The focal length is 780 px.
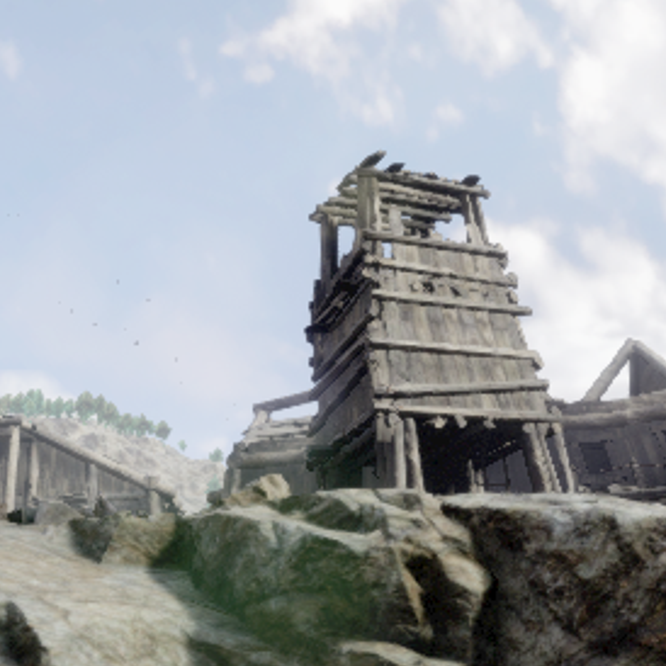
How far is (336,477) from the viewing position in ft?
53.8

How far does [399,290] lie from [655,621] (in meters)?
11.1

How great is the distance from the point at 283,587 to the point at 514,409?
10404 millimetres

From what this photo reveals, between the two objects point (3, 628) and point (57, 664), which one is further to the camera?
point (3, 628)

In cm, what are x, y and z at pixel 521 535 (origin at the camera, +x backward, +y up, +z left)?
(-531, -135, -126)

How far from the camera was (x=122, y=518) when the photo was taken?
6.28m

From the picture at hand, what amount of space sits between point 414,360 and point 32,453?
22317 millimetres

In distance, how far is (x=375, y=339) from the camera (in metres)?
14.5

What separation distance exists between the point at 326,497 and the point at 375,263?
9.74 metres

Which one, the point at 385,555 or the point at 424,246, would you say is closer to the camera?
the point at 385,555

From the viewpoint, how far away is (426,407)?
562 inches

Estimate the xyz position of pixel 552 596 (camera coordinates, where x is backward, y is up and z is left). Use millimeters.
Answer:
(-4932, -1622, -1357)

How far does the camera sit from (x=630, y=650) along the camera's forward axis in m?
4.57

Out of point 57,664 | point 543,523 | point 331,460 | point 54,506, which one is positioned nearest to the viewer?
point 57,664

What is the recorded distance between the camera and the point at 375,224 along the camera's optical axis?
52.7 ft

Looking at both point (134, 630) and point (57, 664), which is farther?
point (134, 630)

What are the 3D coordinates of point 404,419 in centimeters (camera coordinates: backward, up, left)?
(-1418, -155, -129)

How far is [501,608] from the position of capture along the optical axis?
5136 millimetres

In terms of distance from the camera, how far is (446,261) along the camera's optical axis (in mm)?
16193

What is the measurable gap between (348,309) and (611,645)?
468 inches

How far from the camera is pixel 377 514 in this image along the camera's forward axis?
5477 mm

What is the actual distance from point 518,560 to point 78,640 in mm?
2790

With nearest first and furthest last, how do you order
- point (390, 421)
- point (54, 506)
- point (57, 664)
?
point (57, 664), point (54, 506), point (390, 421)
